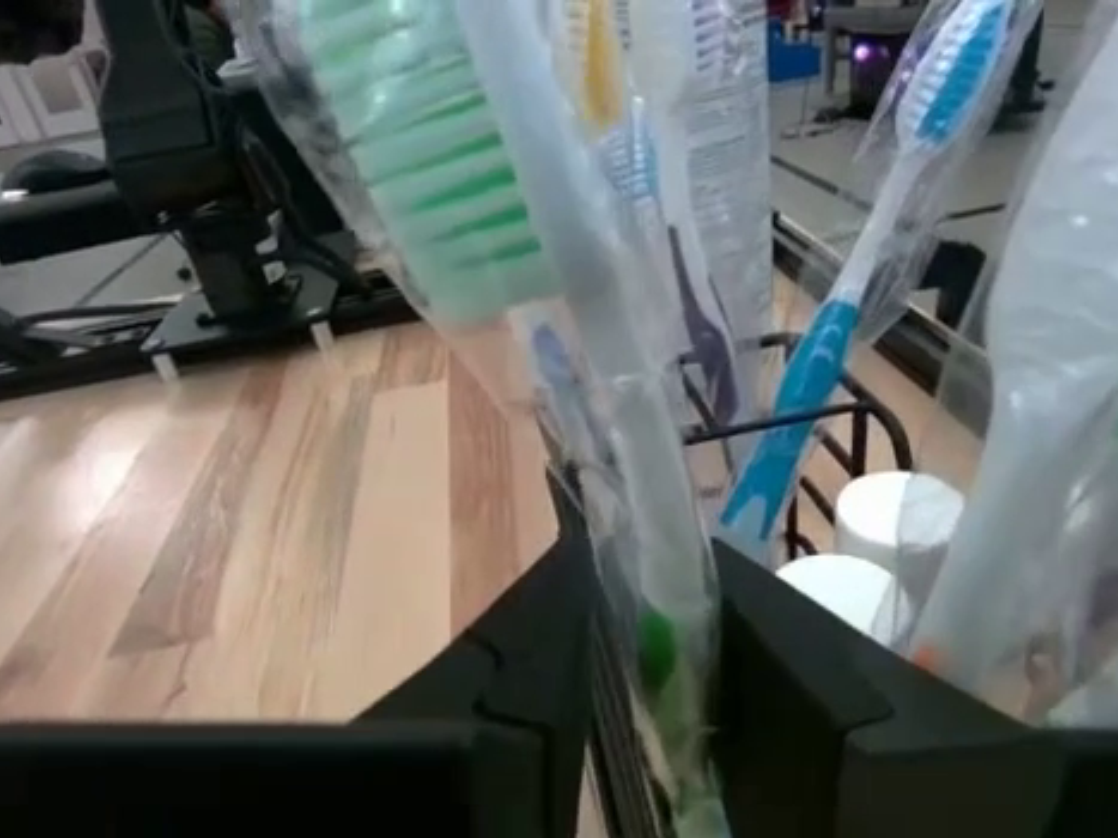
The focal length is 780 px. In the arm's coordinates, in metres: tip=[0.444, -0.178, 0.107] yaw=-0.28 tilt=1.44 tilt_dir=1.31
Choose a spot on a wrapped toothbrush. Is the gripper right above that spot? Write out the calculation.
Wrapped toothbrush: pixel (590, 432)
Spot straight below the gripper: below the image
Error right in the image ≈ -0.003 m
Error up in the image ≈ -0.014 m (measured in the arm's xy plane; from this camera angle, the point appears above the landing spot)
Image right, in the arm's axes = (cos(yaw), sin(yaw)) = (cos(-0.28), sin(-0.28)) = (0.961, -0.276)
Image up, in the arm's axes = (-sin(yaw), cos(yaw)) = (0.276, 0.961)
Move = error right × image right + error up × image up = -0.003 × (0.961, -0.276) + (-0.014) × (0.276, 0.961) = (-0.007, -0.013) m
Target = tip + move = (0.444, -0.178) + (-0.007, -0.013) = (0.437, -0.191) m
Length of the move = √((-0.007)² + (-0.013)²) = 0.015 m
Lined up (within 0.02 m)? 0.015 < 0.02, so yes
